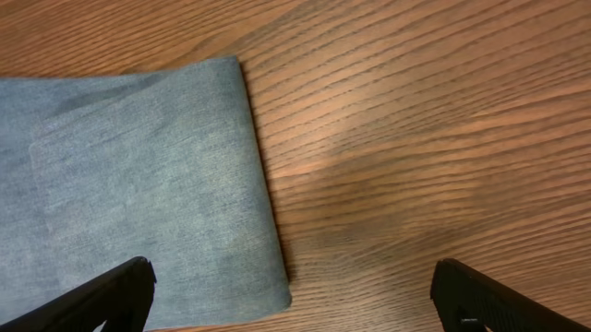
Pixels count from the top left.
The grey cloth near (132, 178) lies at roughly 0.224 meters from the camera.
To line the gripper up with the grey cloth, it needs to move 0.121 meters to the left.
